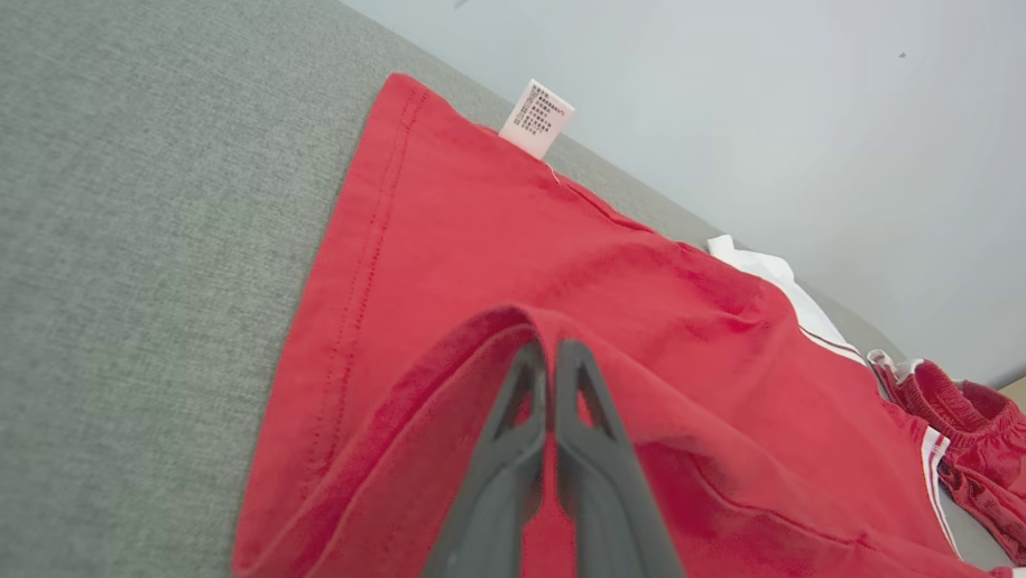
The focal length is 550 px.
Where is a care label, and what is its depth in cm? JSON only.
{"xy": [542, 112], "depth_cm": 25.3}
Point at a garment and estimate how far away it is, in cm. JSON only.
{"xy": [478, 258], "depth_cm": 20.6}
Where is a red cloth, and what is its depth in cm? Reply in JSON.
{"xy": [990, 432], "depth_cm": 37.3}
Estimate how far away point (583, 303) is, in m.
0.229
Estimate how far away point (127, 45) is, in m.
0.170
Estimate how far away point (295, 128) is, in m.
0.192
